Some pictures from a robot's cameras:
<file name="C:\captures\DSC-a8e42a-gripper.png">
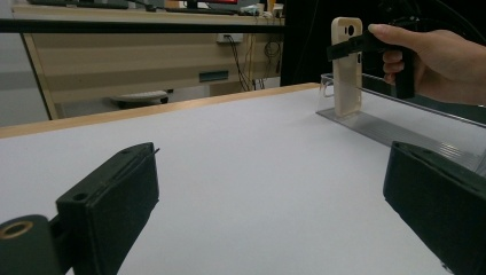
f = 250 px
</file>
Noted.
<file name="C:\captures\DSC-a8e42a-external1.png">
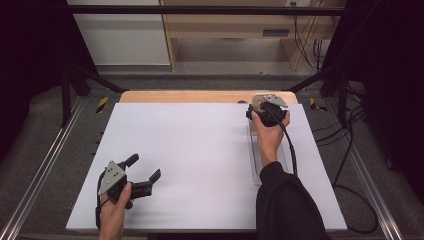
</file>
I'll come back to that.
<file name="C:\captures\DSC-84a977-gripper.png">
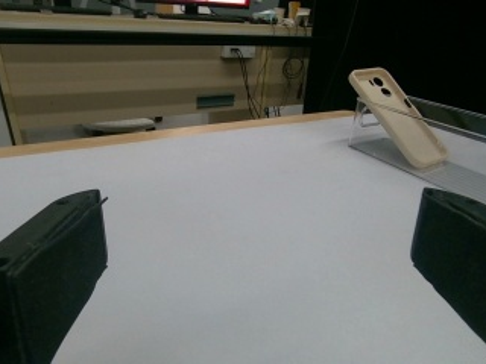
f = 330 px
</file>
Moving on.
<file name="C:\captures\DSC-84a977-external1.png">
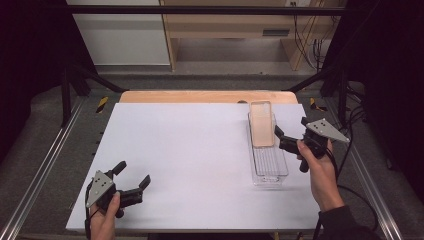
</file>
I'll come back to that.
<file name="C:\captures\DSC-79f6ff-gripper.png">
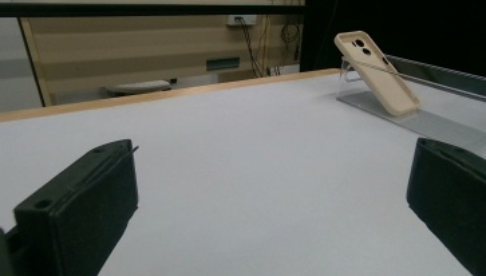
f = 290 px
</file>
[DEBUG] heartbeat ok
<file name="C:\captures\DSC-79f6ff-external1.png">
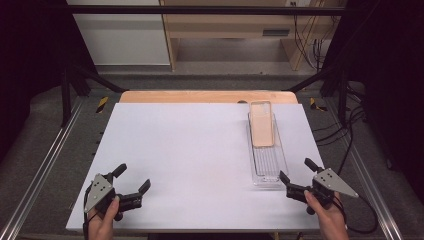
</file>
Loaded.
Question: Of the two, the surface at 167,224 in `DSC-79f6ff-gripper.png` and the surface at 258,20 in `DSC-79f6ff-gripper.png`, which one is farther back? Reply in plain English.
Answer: The surface at 258,20 in `DSC-79f6ff-gripper.png` is farther.

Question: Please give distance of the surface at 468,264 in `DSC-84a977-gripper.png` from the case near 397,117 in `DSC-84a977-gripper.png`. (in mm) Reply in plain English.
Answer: The distance is about 438 mm.

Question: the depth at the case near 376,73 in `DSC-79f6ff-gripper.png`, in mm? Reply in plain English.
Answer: About 473 mm from the camera.

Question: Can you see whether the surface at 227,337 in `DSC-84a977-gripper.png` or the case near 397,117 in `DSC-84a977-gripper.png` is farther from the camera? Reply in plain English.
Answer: The case near 397,117 in `DSC-84a977-gripper.png` is further away.

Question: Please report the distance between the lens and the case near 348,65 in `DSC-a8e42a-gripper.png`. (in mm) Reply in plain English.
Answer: The depth is 432 mm.

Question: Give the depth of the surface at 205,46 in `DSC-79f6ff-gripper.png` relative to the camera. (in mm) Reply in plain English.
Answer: Depth: 1556 mm.

